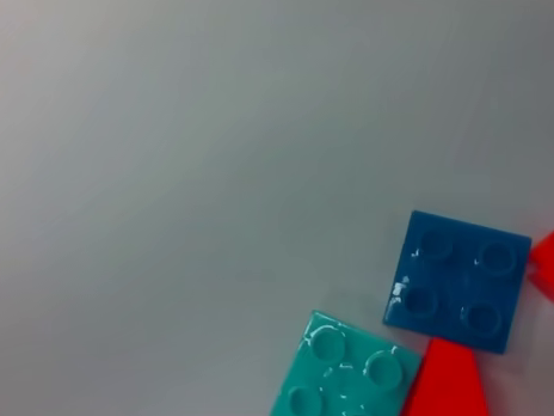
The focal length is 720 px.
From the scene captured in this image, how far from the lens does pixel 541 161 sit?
7.91 inches

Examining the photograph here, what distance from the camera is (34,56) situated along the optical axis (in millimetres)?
230

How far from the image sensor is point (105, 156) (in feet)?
0.72

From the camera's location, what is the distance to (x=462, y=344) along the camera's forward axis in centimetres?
18.3

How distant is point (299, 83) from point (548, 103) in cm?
7.0

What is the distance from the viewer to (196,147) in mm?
216

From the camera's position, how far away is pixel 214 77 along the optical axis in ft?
0.72

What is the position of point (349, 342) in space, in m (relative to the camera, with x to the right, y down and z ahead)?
(0.019, 0.035, 0.188)

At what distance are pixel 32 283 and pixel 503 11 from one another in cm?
15.8

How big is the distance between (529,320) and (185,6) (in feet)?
0.45

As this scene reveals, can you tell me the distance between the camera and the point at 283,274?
0.20 m

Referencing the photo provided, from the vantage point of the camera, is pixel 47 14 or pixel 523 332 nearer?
pixel 523 332

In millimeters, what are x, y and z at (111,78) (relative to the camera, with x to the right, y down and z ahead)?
(-51, -40, 224)

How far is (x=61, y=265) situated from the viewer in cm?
21.4

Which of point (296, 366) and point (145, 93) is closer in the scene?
point (296, 366)

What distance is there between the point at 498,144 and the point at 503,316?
1.95 inches

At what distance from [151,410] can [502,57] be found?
5.54 inches

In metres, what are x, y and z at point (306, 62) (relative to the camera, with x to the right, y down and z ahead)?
(0.009, -0.043, 0.217)

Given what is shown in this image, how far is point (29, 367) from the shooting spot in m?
0.21
